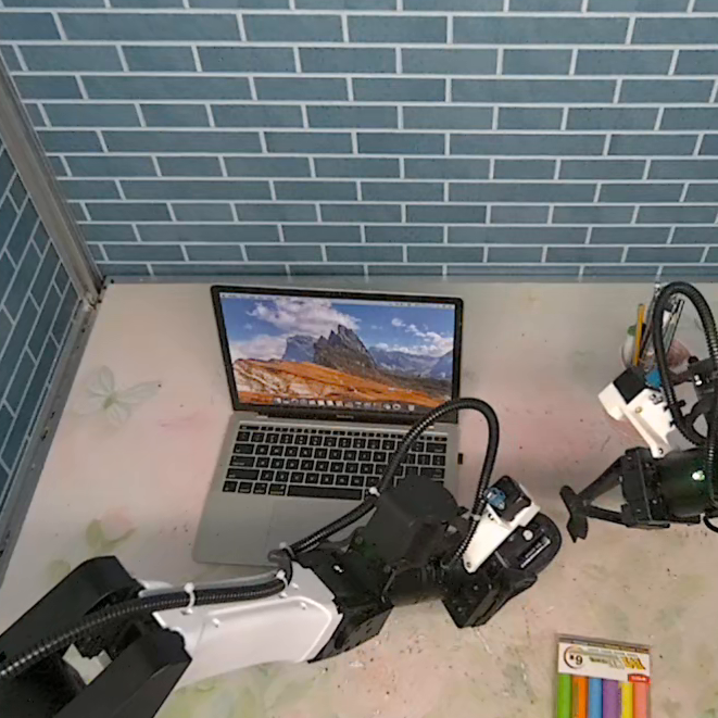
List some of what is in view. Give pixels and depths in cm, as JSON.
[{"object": "silver laptop with mountain wallpaper", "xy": [319, 395], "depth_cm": 103.6}, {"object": "white fabric butterfly decoration", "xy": [99, 379], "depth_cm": 111.5}]
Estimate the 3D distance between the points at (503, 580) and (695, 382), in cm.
26.9
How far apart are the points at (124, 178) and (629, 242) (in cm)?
74.7
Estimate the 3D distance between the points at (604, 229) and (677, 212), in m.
0.107
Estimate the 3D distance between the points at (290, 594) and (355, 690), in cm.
31.5
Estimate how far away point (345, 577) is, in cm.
68.9
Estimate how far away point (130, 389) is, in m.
1.106
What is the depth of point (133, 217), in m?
1.181
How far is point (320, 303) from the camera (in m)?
0.946
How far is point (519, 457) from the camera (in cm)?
104.6
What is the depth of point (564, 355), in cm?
115.6
